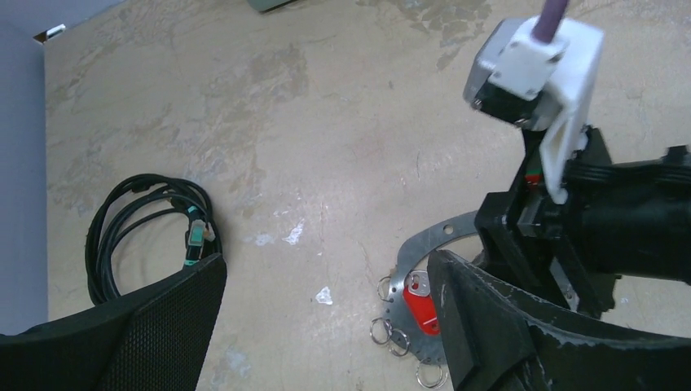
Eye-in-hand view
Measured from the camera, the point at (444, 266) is 13.7 centimetres away.
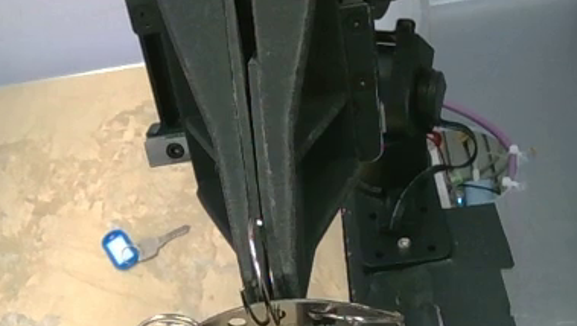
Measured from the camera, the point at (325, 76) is 19.0 centimetres away.
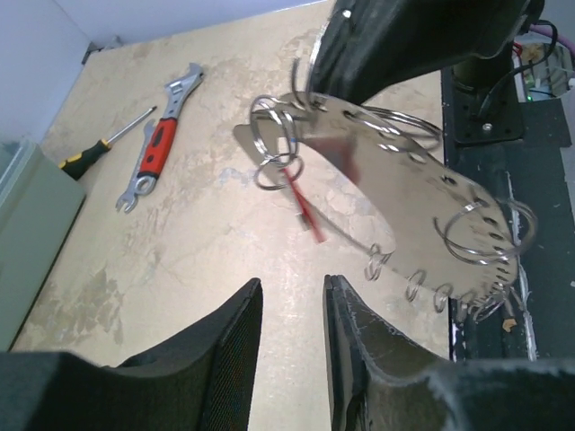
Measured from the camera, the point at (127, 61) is 78.5 centimetres away.
